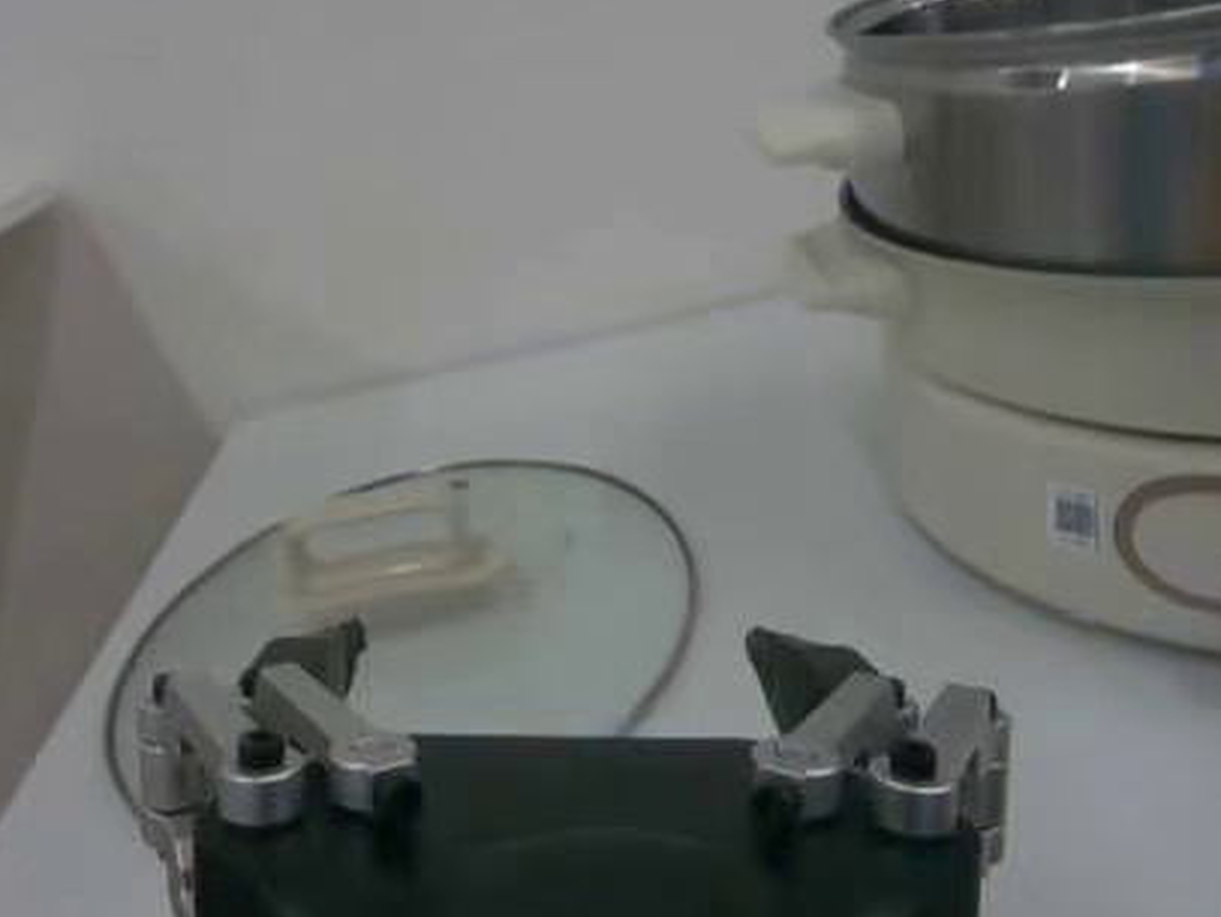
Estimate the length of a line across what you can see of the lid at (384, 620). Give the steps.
Actual span ≈ 28.8 cm
Edge pixels: (130, 658), (695, 575)
Apparent span = √((695 − 130)² + (658 − 575)²) = 571 px
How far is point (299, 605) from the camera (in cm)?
46.6
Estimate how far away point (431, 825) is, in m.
0.139
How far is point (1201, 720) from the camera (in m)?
0.324
